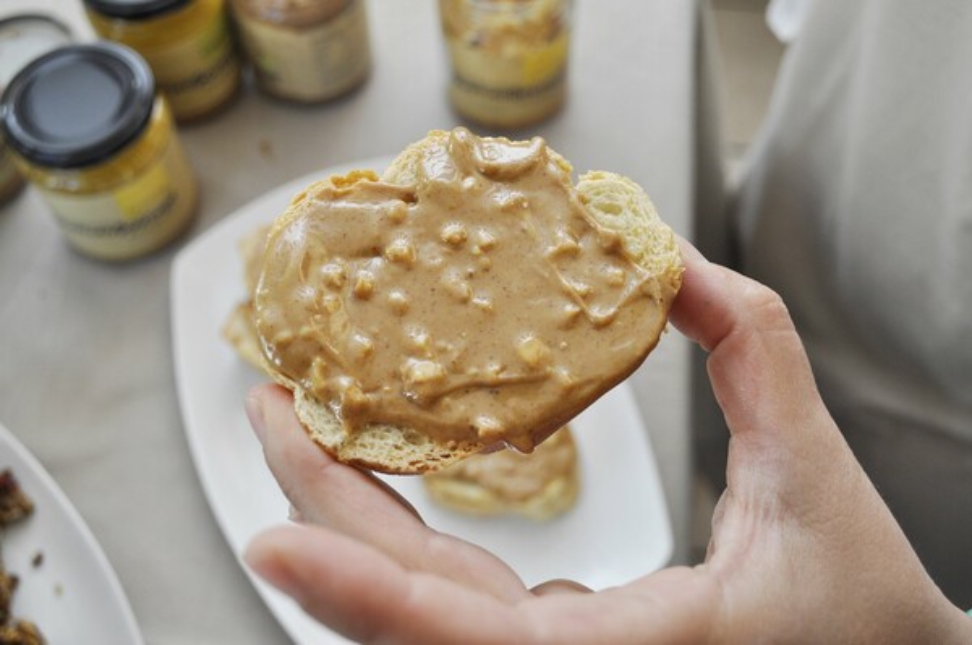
To fit around the toasted bread slice at <417, 439>, the fingers should spread 7 cm.
The span of the bread roll half at <460, 300> from edge to edge is 7 cm.
From the look of it, the bread roll half at <460, 300> is 32 cm from the camera.
